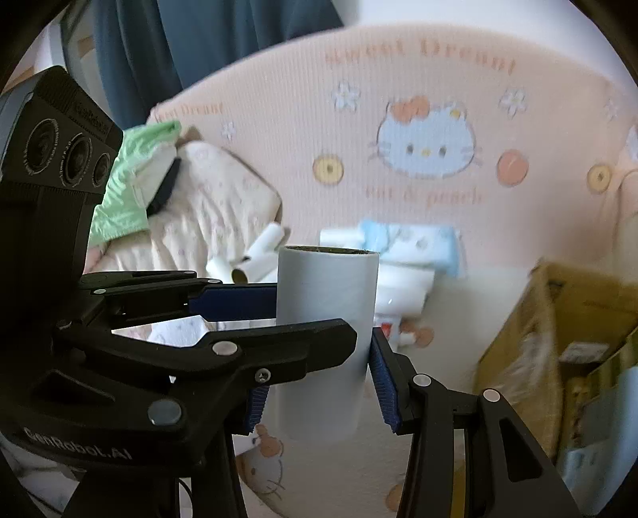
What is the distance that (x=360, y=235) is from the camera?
42.5 centimetres

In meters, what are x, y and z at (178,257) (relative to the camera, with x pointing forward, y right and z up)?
(0.425, -0.274, 0.023)

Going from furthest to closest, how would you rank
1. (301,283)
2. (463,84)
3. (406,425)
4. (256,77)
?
1. (256,77)
2. (463,84)
3. (301,283)
4. (406,425)

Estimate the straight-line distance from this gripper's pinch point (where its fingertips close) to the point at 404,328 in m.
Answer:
0.268

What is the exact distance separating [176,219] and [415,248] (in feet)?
1.517

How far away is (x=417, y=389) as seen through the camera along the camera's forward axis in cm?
7.0

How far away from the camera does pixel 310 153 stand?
434 mm

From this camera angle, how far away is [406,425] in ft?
0.203

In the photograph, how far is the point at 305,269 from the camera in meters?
0.098

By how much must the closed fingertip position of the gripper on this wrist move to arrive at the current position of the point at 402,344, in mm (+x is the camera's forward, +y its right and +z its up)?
(209, 124, -76)

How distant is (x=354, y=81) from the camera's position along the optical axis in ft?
1.079

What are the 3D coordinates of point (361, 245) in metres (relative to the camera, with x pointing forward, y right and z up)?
(0.421, 0.074, 0.041)

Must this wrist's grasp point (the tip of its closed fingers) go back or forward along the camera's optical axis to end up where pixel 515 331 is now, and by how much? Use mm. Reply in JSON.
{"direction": "forward", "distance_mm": 31}

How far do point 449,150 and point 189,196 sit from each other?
53.5 cm

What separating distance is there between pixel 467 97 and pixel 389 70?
0.141 metres

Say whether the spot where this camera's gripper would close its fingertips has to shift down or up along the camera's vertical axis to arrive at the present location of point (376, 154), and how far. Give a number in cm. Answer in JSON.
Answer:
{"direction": "up", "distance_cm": 23.6}

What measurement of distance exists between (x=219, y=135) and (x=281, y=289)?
53.8cm

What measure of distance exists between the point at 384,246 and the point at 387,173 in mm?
129

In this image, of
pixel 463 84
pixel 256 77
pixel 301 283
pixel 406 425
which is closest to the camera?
pixel 406 425

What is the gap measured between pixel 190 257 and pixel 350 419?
43.5 cm

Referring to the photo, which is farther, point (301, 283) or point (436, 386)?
point (301, 283)

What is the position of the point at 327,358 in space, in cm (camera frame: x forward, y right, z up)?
(8.6, 0.3, -3.3)

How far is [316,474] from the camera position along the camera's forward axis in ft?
0.764

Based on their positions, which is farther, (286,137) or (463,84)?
(286,137)

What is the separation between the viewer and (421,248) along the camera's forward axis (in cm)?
36.7

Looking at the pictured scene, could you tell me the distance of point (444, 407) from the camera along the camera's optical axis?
6.0 cm
